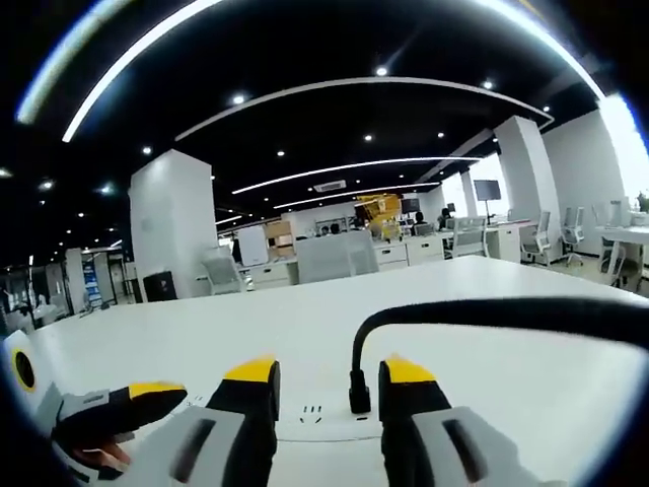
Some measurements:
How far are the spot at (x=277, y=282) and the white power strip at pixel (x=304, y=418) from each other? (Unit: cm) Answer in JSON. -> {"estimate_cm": 202.6}
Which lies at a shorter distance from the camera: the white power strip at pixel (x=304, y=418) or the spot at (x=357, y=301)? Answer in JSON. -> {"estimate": "white power strip at pixel (x=304, y=418)"}
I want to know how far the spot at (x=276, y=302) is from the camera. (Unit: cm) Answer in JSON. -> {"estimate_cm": 57.2}
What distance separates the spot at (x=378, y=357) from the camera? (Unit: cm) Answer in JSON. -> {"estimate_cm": 22.8}
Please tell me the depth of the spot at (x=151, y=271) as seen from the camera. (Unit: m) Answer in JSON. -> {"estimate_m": 2.147}
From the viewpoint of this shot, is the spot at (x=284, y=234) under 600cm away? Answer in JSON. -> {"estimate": true}
